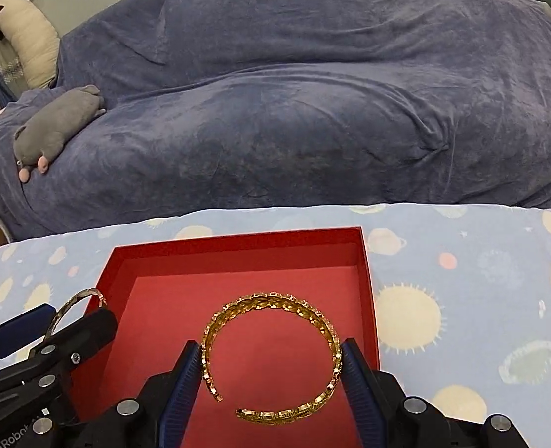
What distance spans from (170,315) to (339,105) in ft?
2.006

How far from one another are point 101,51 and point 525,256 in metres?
1.603

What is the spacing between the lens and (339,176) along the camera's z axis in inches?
29.87

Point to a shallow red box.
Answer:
(364,287)

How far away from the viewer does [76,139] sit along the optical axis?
0.918m

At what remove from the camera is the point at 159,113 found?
34.58 inches

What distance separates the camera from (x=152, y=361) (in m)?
0.235

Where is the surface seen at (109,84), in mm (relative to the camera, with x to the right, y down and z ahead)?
(-734, -663, 1140)

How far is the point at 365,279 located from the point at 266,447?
0.143 m

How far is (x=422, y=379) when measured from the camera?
187mm

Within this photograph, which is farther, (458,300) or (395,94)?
(395,94)

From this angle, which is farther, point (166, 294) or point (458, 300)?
point (166, 294)

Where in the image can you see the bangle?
[82, 299]

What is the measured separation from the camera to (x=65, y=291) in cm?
32.3

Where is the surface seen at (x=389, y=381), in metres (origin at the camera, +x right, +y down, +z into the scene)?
(0.035, 0.046, 0.079)

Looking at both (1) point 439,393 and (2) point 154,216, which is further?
(2) point 154,216

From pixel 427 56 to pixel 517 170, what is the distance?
465mm

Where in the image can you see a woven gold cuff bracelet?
(271, 302)

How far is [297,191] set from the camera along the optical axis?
79.5 cm

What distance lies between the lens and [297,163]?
74.0cm
